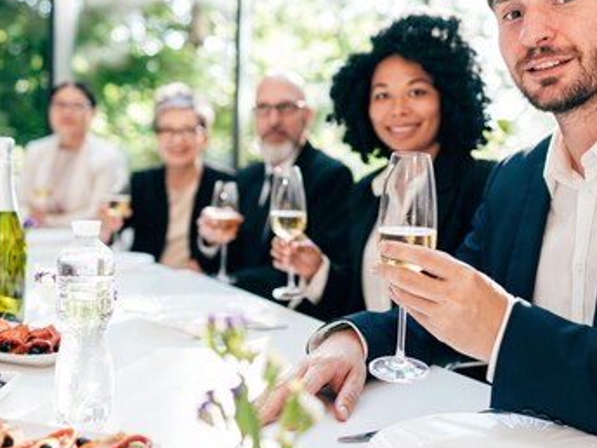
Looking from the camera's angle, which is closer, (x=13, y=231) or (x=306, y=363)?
(x=306, y=363)

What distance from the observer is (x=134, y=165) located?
614cm

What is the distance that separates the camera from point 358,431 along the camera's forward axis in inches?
43.6

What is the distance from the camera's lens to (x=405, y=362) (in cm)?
129

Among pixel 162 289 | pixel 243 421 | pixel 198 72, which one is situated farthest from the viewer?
pixel 198 72

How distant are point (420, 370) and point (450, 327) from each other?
0.25 m

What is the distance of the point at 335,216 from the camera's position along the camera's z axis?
317 centimetres

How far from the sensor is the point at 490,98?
102 inches

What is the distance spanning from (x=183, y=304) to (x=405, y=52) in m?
1.09

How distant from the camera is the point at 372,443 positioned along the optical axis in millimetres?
958

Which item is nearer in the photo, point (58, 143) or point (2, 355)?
point (2, 355)

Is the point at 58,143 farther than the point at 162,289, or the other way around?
the point at 58,143

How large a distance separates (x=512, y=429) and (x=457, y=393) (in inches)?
10.0

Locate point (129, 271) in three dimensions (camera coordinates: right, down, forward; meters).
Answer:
(-0.53, 0.15, 2.58)

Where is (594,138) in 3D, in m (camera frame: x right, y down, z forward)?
(0.56, -0.16, 1.49)

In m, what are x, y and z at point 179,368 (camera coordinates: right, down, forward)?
(-0.20, 0.25, 1.41)

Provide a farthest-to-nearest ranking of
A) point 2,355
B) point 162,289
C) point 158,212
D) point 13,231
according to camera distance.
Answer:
point 158,212 → point 162,289 → point 13,231 → point 2,355

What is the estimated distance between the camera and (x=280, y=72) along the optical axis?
3.55 m

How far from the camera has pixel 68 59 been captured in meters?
5.59

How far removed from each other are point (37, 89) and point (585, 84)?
4.82 m

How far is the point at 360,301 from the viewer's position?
2.48 m

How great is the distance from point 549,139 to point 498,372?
2.44 feet

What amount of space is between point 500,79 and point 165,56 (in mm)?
2574
